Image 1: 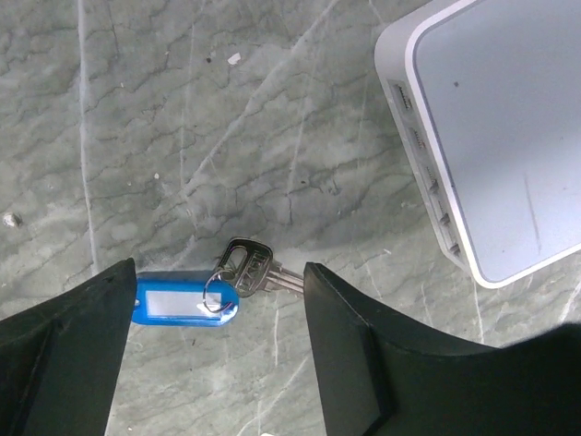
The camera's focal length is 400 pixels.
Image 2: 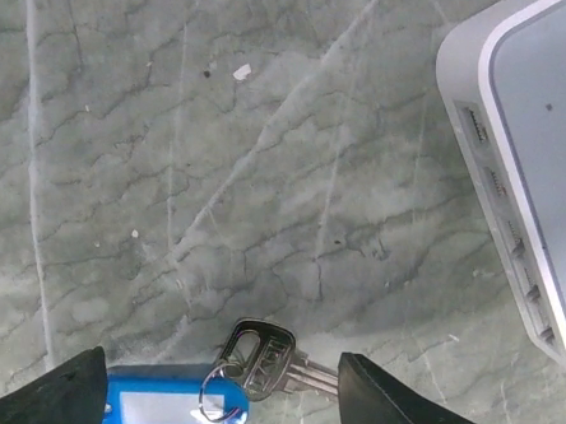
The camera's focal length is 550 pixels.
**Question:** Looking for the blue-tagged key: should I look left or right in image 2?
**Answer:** left

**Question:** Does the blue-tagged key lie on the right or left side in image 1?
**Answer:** left

